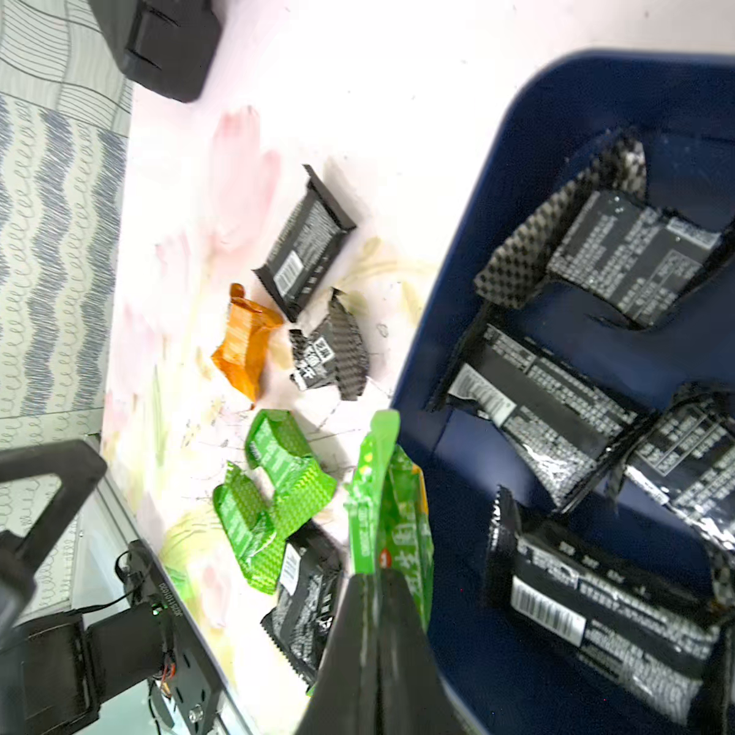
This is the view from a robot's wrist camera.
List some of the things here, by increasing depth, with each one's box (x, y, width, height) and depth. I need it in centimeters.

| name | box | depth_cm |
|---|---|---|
| black candy wrapper | [438, 314, 216, 196] | 15.2 |
| black candy wrapper | [474, 135, 173, 174] | 15.3 |
| black candy wrapper | [290, 289, 79, 112] | 21.4 |
| black candy wrapper | [254, 165, 102, 158] | 25.1 |
| black candy wrapper | [261, 521, 81, 166] | 25.7 |
| orange candy wrapper | [212, 284, 71, 123] | 30.0 |

